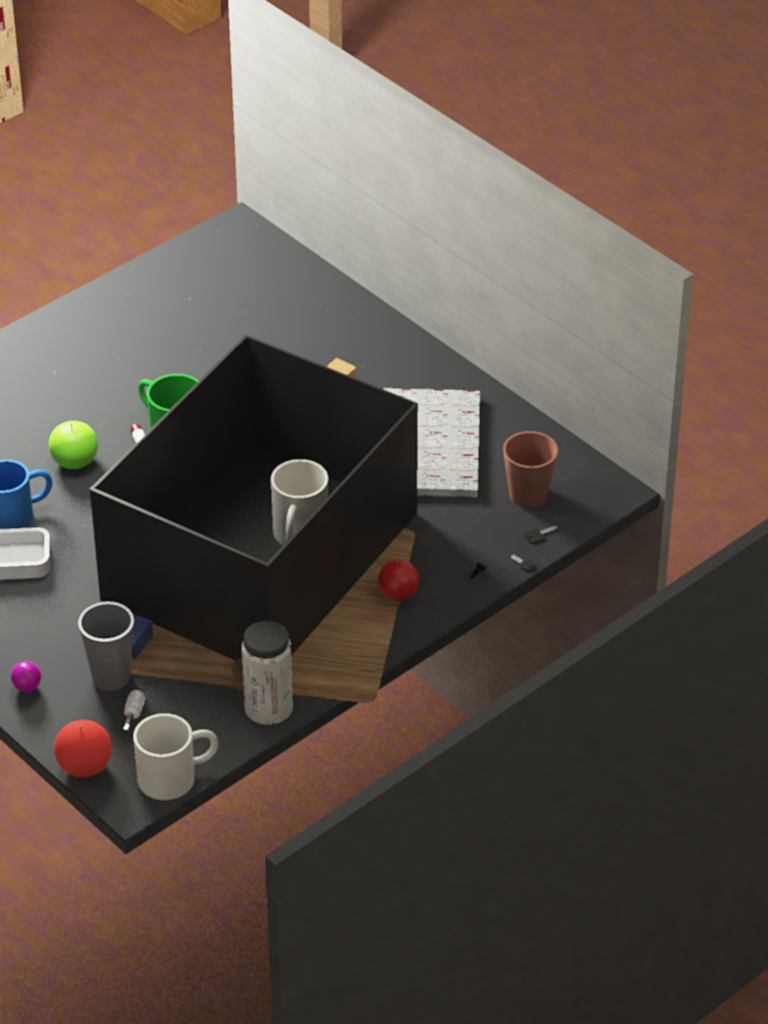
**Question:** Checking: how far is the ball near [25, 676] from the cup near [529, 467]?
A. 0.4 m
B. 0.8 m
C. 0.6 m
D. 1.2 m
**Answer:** B. 0.8 m

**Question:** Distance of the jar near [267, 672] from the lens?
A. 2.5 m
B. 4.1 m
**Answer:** B. 4.1 m

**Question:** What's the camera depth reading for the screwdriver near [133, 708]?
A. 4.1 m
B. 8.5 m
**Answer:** A. 4.1 m

